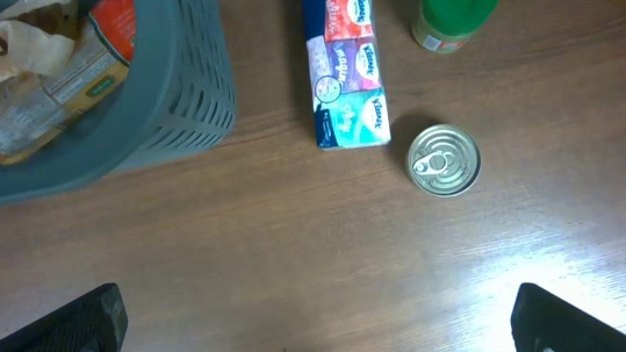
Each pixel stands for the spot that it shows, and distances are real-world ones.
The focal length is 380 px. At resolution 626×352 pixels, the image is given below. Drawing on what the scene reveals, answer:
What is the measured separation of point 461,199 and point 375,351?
0.198m

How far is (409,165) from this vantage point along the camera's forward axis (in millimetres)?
396

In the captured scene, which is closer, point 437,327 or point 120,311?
point 120,311

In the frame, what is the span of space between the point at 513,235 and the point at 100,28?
0.495 m

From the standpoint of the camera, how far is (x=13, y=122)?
0.391 metres

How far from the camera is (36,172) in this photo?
0.163 meters

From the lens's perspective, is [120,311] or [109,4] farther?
[109,4]

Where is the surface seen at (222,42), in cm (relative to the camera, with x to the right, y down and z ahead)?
(-9.6, -14.1, 39.6)

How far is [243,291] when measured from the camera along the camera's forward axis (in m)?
0.444

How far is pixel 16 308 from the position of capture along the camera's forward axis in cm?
47.0

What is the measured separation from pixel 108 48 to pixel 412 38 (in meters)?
0.328

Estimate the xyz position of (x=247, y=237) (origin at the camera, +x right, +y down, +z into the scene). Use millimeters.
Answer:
(-75, 71, 443)

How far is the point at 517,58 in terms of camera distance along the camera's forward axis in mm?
413

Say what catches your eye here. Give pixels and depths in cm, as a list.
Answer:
- green-lidded jar [458,5]: 33.9 cm
- small round tin can [440,159]: 39.2 cm
- long printed tissue box [346,50]: 37.4 cm

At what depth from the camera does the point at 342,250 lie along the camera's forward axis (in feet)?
1.422

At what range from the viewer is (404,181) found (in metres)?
0.426

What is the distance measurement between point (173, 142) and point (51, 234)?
29.8cm

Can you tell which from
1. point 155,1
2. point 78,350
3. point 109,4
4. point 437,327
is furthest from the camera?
point 437,327
